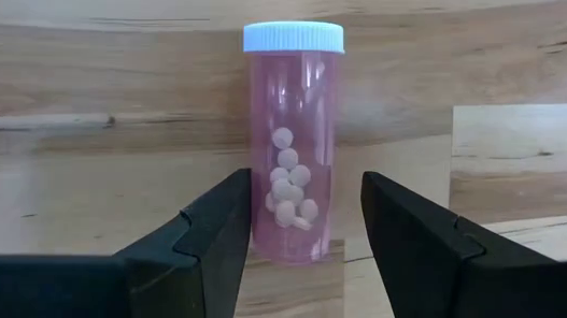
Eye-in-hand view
In the gripper's camera frame, the direction toward the white cap at (274, 34) is up.
For alignment with the white cap at (274, 34), the direction of travel is left.
Per the wrist feed, pointing the jaws at the pink medicine bottle at (294, 48) needs a move up.
